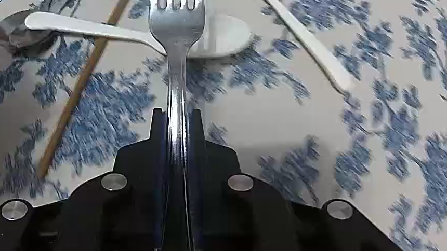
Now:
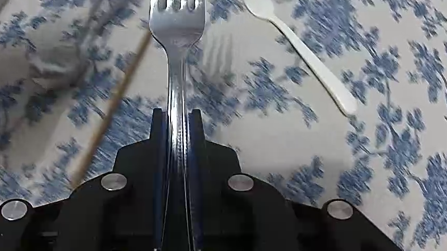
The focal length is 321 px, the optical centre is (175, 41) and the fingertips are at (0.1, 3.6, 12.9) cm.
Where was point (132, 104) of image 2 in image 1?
[104, 81]
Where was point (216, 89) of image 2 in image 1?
[197, 63]
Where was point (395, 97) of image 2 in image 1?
[390, 73]
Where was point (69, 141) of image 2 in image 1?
[34, 123]
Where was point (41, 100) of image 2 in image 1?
[4, 78]
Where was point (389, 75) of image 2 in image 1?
[382, 50]
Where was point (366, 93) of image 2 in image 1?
[360, 68]
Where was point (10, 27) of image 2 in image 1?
out of view
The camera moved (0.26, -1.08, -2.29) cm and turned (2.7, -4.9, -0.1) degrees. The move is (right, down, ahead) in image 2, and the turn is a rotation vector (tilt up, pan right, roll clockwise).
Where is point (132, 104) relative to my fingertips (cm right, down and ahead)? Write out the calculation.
Same point in image 1: (104, 81)
Lens distortion: small
Without the rotation = (104, 81) rotated by (-2.7, 4.9, 0.1) degrees = (132, 96)
Parallax in y = 96 - 104 = -8 px, too small to triangulate
Depth by eye ≈ 22.2 cm
Right of the camera ≈ -3.1 cm
Down from the camera ≈ 4.5 cm
From the fingertips = (right, down, depth) - fingertips = (-3.1, 4.5, 22.2) - (0.1, 3.6, 12.9) = (-3.2, 0.9, 9.3) cm
Between the fingers? no
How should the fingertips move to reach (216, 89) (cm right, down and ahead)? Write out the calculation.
Same point in image 1: (197, 63)
Lens distortion: too large to triangulate
Depth by eye ≈ 22.3 cm
Right of the camera = (x - centre x) × depth / focal length = (216 - 175) × 22.3 / 321 = 2.8 cm
Down from the camera = (y - centre y) × depth / focal length = (89 - 41) × 22.3 / 321 = 3.3 cm
From the fingertips = (right, down, depth) - fingertips = (2.8, 3.3, 22.3) - (0.1, 3.6, 12.9) = (2.7, -0.3, 9.4) cm
Between the fingers? no
